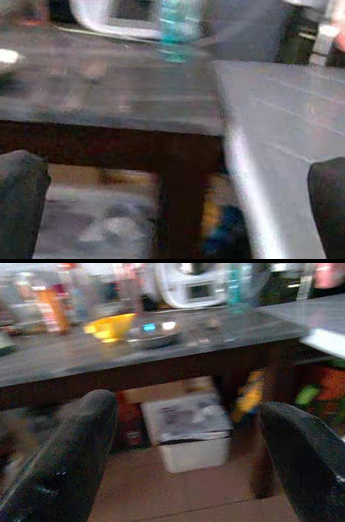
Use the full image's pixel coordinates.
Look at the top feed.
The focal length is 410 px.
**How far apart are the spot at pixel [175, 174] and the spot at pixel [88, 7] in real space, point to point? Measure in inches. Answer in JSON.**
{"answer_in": 19.2}

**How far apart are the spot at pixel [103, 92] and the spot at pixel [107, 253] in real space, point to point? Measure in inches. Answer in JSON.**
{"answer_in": 18.7}

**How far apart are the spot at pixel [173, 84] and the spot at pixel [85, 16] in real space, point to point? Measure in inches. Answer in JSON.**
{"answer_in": 13.7}

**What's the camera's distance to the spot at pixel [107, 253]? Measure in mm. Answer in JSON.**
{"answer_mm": 901}

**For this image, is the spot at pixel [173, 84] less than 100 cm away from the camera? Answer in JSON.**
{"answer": true}

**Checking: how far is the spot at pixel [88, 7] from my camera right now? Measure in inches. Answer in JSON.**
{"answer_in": 34.1}

